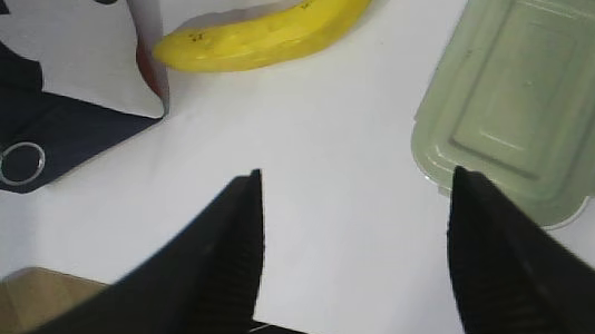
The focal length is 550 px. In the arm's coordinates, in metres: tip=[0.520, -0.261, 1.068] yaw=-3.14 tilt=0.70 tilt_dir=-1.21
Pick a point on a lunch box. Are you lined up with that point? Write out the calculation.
Lunch box: pixel (533, 91)
Going straight down, the gripper lands at: (458, 216)
Gap right in the picture ≈ 0.051 m
Gap up in the picture ≈ 0.069 m
Picture right, in the arm's axes = (cos(yaw), sin(yaw)) = (cos(-3.14), sin(-3.14)) = (-1.000, -0.002)
Picture up, in the arm's axes = (-sin(yaw), cos(yaw)) = (0.002, -1.000)
Move = gap right · picture right + gap up · picture up = 0.051 · (-1.000, -0.002) + 0.069 · (0.002, -1.000) = (-0.051, -0.069) m
New position = tip + move = (0.520, -0.261) + (-0.051, -0.069) = (0.469, -0.330) m
Length of the move = √((-0.051)² + (-0.069)²) = 0.086 m
Lined up (within 0.02 m)? 0.086 ≥ 0.02, so no
